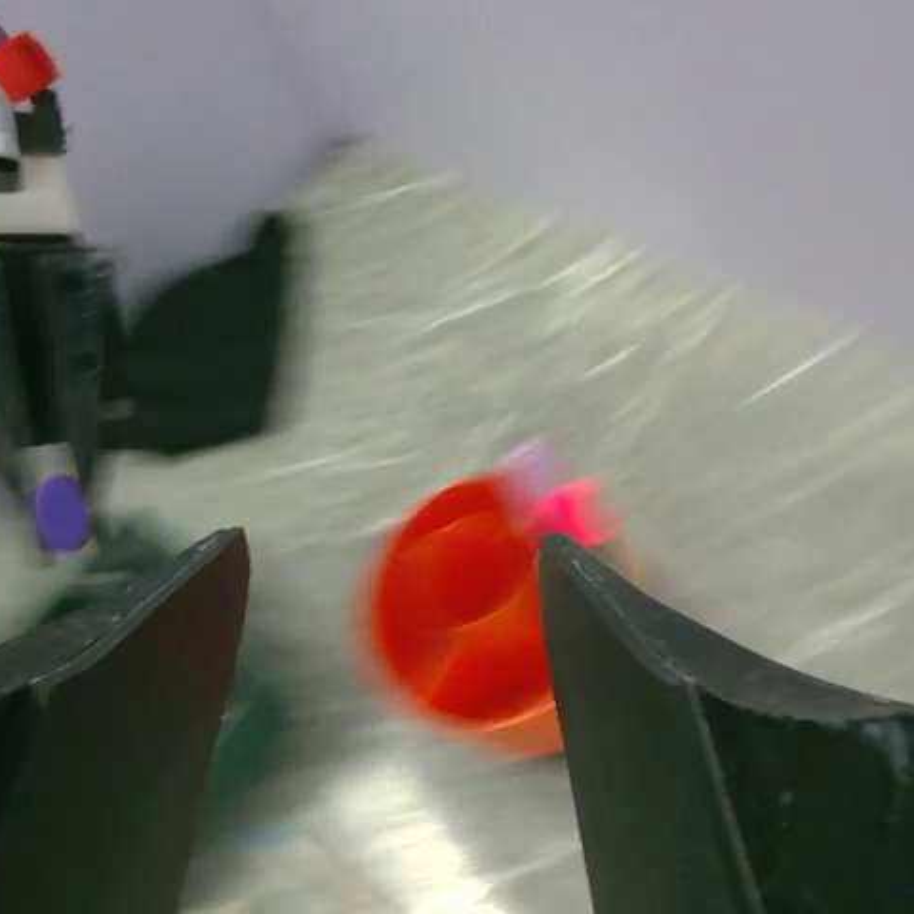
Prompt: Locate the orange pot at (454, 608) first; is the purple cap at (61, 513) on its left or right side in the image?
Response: Left.

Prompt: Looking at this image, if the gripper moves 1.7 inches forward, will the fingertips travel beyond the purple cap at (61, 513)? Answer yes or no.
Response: No.

